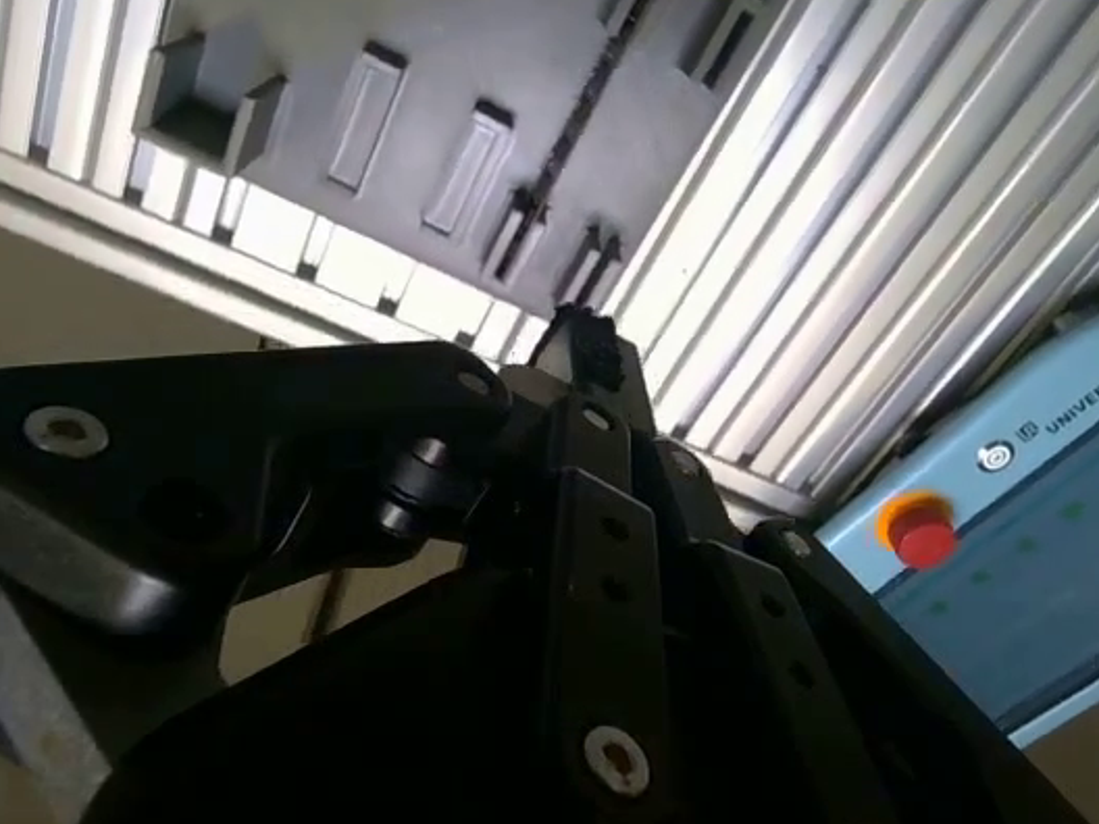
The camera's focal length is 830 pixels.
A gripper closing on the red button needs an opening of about 3 cm.
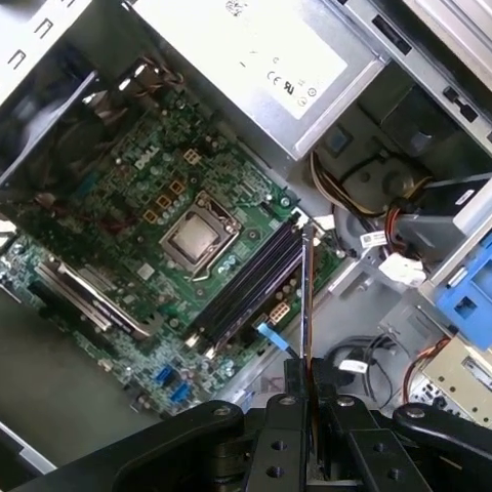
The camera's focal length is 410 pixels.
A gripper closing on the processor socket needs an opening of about 7 cm.
